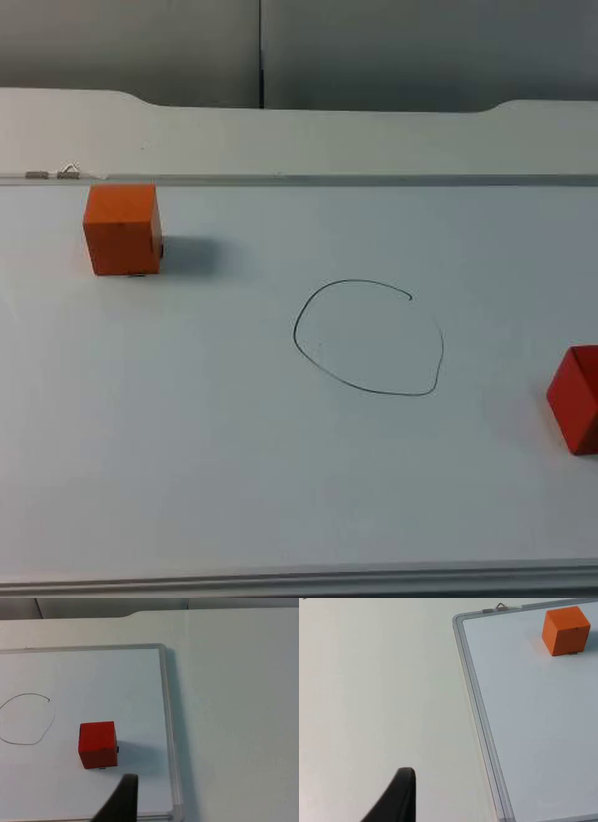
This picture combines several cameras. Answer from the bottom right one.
Question: How wide must the gripper open to fit around the orange cube located at column 565, row 631?
Answer: about 7.3 centimetres

Question: From the camera, how far is the small metal clip located at column 501, row 607?
Answer: about 63.6 centimetres

Question: Give me the range from the camera to the orange cube located at column 565, row 631.
Answer: about 50.0 centimetres

